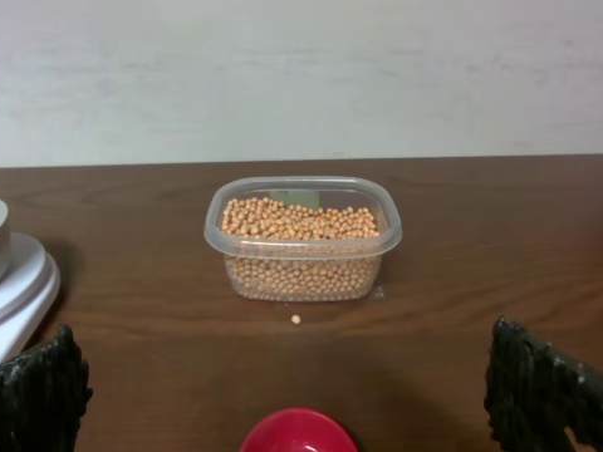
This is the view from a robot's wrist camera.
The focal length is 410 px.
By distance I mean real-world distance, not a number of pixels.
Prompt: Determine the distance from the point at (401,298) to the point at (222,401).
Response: 6.9 in

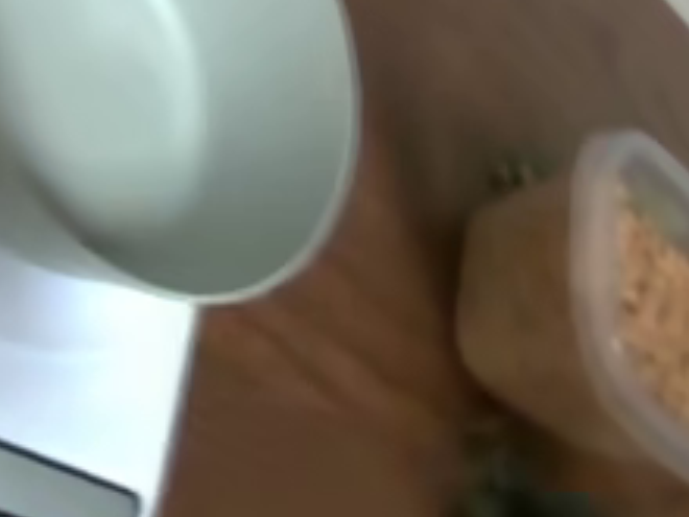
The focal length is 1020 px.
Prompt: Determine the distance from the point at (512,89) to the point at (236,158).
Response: 10.9 in

